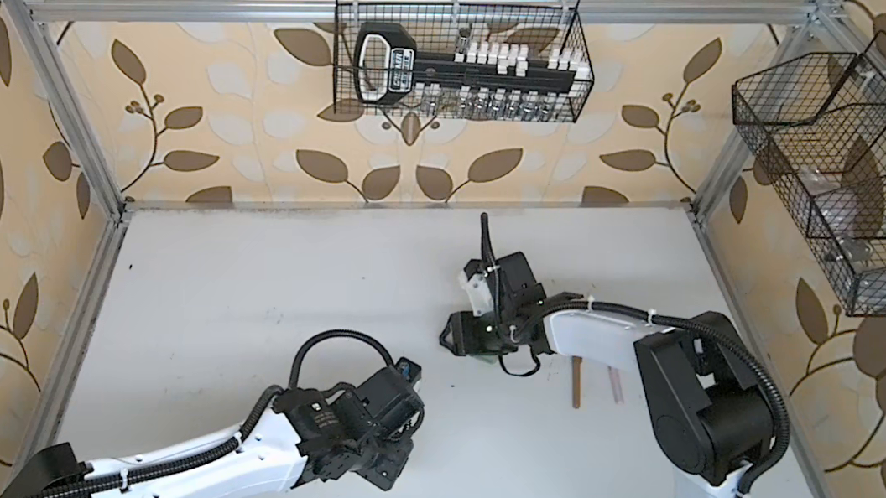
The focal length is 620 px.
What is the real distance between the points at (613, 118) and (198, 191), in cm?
79.9
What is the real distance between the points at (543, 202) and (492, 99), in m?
0.424
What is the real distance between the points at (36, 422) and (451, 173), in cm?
84.9
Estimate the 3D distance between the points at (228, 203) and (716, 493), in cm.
98.3
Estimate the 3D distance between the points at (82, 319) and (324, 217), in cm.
48.0
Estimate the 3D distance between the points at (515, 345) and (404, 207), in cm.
53.2
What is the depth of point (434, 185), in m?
1.234
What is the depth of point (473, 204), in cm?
125.4
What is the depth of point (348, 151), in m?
1.161
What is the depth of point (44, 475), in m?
0.440
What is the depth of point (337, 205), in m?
1.242
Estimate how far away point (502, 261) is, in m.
0.821
